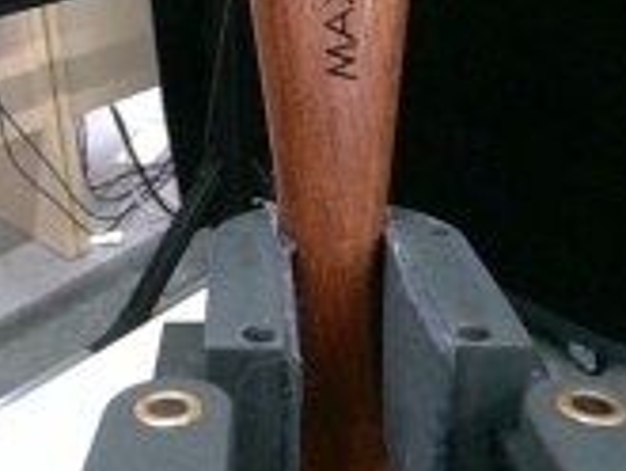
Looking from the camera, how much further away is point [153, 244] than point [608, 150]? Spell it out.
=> eighty-three centimetres
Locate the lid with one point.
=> not visible
